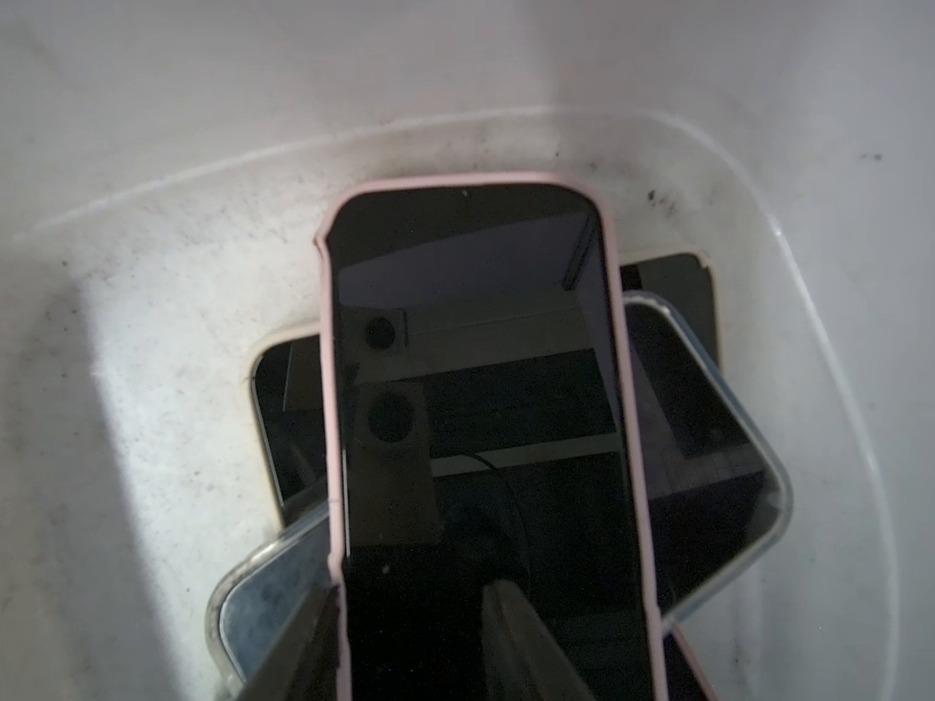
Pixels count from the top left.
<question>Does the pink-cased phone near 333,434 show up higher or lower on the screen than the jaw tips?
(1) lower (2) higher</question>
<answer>(2)</answer>
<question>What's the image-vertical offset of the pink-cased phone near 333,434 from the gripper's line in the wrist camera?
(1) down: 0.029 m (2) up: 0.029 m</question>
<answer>(2)</answer>
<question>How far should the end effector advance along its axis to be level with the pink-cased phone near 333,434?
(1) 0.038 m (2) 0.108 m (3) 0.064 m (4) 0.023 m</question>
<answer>(4)</answer>
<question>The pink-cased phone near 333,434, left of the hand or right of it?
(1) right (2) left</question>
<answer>(2)</answer>
